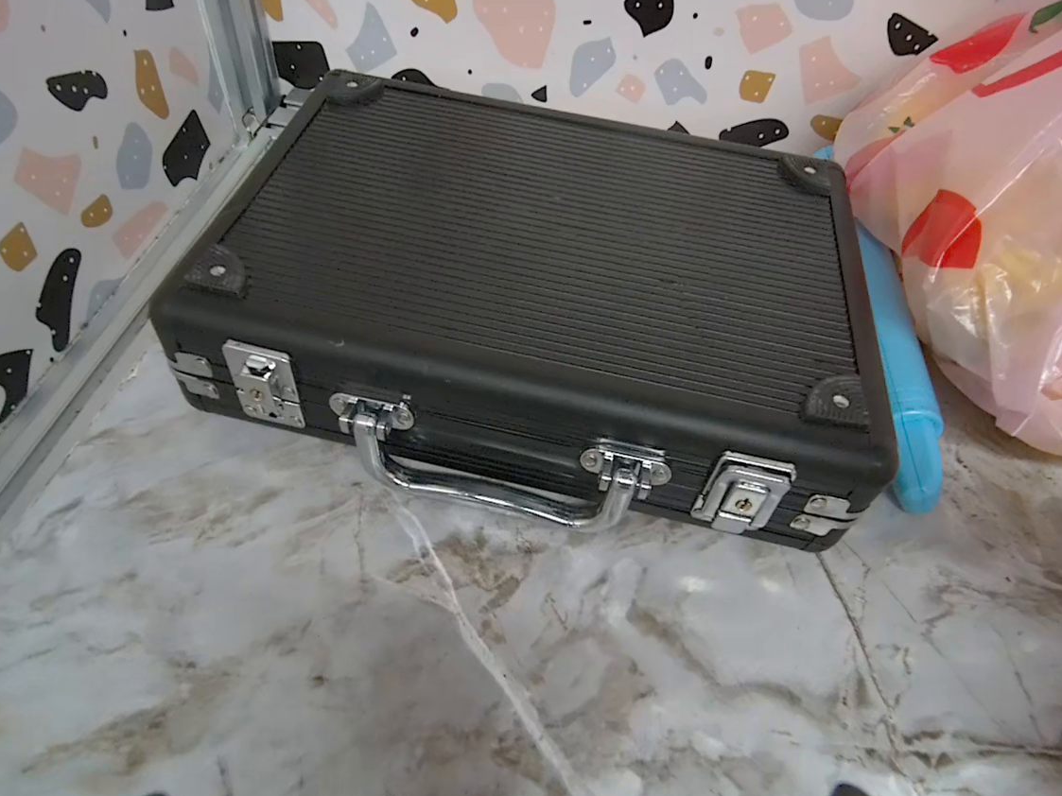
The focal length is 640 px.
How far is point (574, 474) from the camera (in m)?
0.246
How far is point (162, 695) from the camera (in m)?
0.224
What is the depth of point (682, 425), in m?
0.226
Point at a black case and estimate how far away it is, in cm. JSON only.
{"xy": [519, 263], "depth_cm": 27.1}
